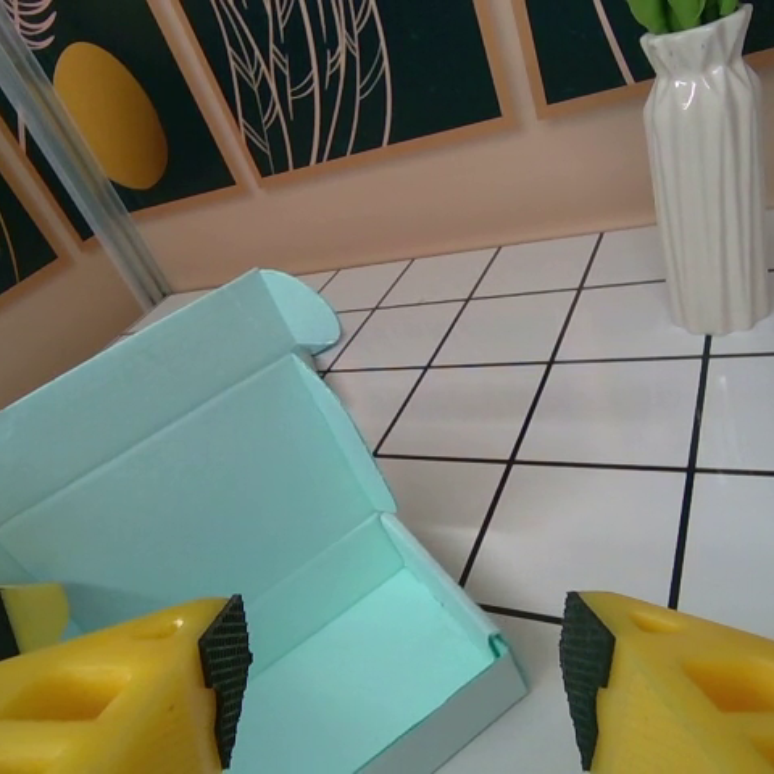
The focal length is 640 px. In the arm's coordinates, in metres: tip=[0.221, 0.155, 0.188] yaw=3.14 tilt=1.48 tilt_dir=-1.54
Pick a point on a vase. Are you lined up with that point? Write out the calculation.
Vase: at (703, 100)
Where the gripper would land if lowered straight down: below the picture
Error right in the picture ≈ 0.165 m
Error up in the picture ≈ 0.299 m
Picture right, in the arm's axes = (cos(yaw), sin(yaw)) = (cos(3.14), sin(3.14)) = (-1.000, 0.002)
Picture up, in the arm's axes = (-sin(yaw), cos(yaw)) = (-0.002, -1.000)
Move = error right × picture right + error up × picture up = 0.165 × (-1.000, 0.002) + 0.299 × (-0.002, -1.000) = (-0.166, -0.299) m
New position = tip + move = (0.221, 0.155) + (-0.166, -0.299) = (0.055, -0.144) m
Distance to move = √((-0.166)² + (-0.299)²) = 0.342 m
Lined up (within 0.02 m)? 0.342 ≥ 0.02, so no
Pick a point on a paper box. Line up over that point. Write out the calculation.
Paper box: at (191, 466)
Where the gripper would land if lowered straight down: below the picture
Error right in the picture ≈ -0.108 m
Error up in the picture ≈ 0.146 m
Picture right, in the arm's axes = (cos(yaw), sin(yaw)) = (cos(3.14), sin(3.14)) = (-1.000, 0.002)
Picture up, in the arm's axes = (-sin(yaw), cos(yaw)) = (-0.002, -1.000)
Move = error right × picture right + error up × picture up = -0.108 × (-1.000, 0.002) + 0.146 × (-0.002, -1.000) = (0.108, -0.146) m
New position = tip + move = (0.221, 0.155) + (0.108, -0.146) = (0.329, 0.009) m
Distance to move = √(0.108² + (-0.146)²) = 0.182 m
Lined up already (within 0.02 m)? 0.182 ≥ 0.02, so no
